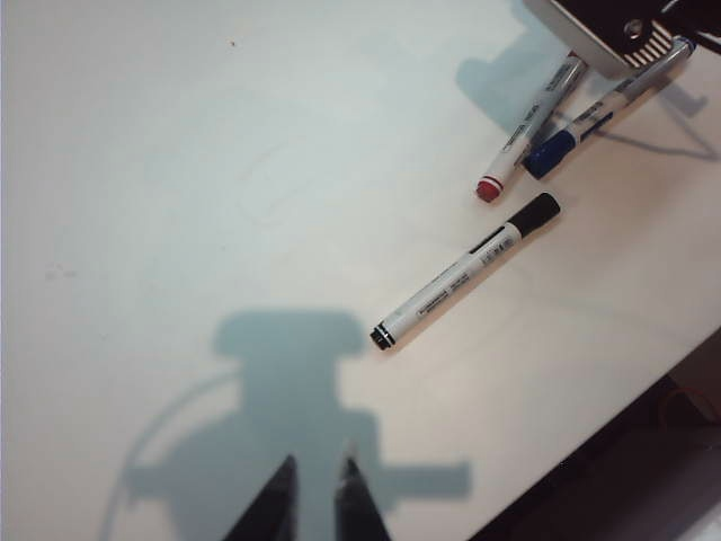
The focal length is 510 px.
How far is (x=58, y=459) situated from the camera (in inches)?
12.13

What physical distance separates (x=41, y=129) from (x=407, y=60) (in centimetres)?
25.6

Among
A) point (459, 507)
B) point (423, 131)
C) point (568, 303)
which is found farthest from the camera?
point (423, 131)

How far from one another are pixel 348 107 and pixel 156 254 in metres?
0.16

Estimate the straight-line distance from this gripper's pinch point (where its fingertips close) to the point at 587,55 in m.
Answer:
0.22

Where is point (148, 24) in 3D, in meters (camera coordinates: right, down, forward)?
(-0.159, -0.177, 0.367)

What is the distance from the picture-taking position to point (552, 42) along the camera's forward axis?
1.179 ft

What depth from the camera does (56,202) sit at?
0.34m

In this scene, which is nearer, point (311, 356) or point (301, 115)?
point (311, 356)

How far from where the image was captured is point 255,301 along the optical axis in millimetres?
325

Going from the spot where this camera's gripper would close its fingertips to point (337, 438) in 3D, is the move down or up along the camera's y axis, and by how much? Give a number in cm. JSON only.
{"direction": "down", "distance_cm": 6.2}

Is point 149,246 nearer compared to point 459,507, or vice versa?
point 459,507

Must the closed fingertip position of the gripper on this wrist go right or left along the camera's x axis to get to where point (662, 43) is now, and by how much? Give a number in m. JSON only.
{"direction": "right", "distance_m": 0.132}

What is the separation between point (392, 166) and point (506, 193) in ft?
0.25

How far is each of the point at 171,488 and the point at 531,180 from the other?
0.29 metres

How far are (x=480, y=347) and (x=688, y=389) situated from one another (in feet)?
2.87

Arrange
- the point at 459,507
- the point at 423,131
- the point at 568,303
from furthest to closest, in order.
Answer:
the point at 423,131 > the point at 568,303 > the point at 459,507

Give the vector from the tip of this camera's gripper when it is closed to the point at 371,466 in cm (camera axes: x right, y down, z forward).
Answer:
(1.0, 7.7, 20.9)

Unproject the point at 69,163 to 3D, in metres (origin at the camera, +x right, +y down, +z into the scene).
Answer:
(-0.203, -0.073, 0.346)

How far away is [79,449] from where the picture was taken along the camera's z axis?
12.16 inches

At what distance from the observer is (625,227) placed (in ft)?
1.09

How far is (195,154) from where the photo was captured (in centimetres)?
34.6

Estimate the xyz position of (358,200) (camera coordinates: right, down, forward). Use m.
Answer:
(-0.008, -0.048, 0.338)

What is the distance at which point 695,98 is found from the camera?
0.35 m

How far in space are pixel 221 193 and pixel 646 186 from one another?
0.917 ft

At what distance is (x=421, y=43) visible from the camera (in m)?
0.36
